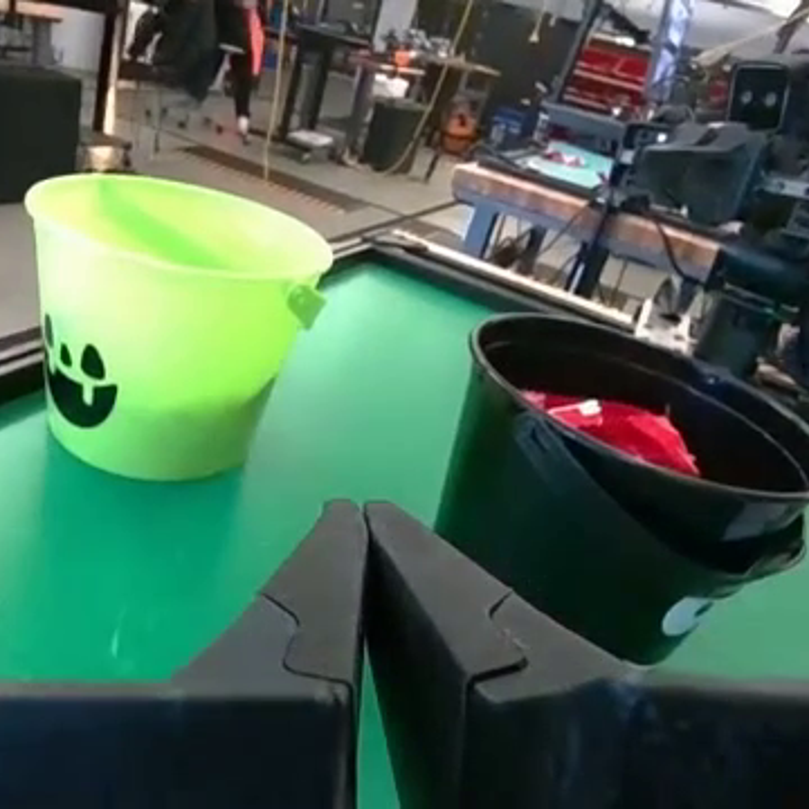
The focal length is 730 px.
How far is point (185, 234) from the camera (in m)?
0.417
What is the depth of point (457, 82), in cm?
528.8
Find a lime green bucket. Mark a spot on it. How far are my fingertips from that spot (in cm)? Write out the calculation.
Where the fingertips would meet: pixel (368, 537), depth ≈ 11.0 cm
Lime green bucket: pixel (178, 270), depth ≈ 28.7 cm
Forward = object depth − fingertip depth = 28.7 − 11.0 = 17.7 cm
Right of the fingertips ≈ -5.8 cm
Down from the fingertips ≈ -7.4 cm
Distance = √(forward² + right² + down²) = √(17.7² + (-5.8)² + (-7.4)²) = 20.0 cm
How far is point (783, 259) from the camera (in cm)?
59.2
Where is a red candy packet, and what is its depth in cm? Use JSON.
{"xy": [628, 428], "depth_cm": 27.5}
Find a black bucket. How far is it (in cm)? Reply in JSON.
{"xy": [619, 540], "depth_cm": 22.5}
